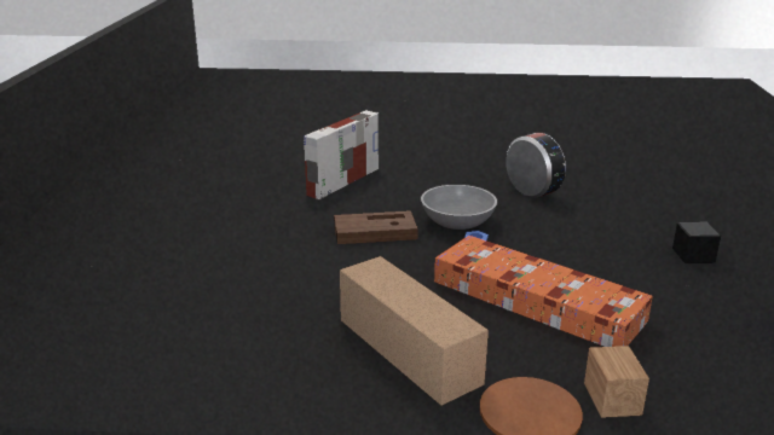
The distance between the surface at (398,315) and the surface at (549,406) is 15.0 centimeters.
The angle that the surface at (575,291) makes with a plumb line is 90°.
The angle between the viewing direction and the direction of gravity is 64°.
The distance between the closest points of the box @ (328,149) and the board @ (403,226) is 8.3 centimeters.
